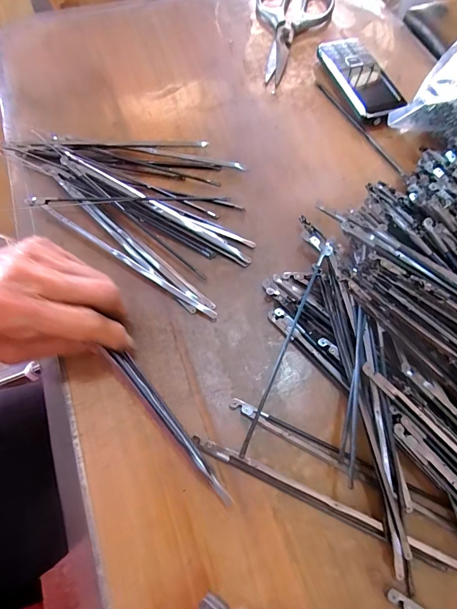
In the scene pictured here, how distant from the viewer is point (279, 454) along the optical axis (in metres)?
0.233

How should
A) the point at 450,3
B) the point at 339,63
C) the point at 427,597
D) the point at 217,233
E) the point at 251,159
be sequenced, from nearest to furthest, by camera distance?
the point at 427,597 → the point at 217,233 → the point at 251,159 → the point at 339,63 → the point at 450,3

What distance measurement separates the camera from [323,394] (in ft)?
0.814

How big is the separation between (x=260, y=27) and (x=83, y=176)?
0.306m

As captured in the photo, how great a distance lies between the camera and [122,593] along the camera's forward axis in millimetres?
204

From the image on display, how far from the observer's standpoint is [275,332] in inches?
10.51

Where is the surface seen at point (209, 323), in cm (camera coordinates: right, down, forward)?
(-1.4, 1.4, 27.0)

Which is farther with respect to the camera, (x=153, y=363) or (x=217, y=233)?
(x=217, y=233)

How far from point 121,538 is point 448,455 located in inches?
8.21

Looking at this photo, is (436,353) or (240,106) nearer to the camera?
(436,353)

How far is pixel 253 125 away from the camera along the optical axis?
36.7 cm

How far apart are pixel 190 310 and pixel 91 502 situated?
142mm

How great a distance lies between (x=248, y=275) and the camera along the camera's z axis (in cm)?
28.7

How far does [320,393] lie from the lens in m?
0.248

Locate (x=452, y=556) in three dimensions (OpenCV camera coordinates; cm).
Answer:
(13.5, 15.2, 20.5)

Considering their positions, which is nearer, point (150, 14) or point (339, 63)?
point (339, 63)

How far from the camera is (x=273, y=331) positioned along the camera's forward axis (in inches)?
10.51

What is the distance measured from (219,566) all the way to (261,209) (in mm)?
266

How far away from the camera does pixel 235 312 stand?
10.81 inches

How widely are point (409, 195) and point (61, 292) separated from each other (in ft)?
0.912

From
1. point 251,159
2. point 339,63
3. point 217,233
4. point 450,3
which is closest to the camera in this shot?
point 217,233

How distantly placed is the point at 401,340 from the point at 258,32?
41.9 cm

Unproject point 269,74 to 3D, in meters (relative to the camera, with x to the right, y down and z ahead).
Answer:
(0.047, -0.260, 0.387)
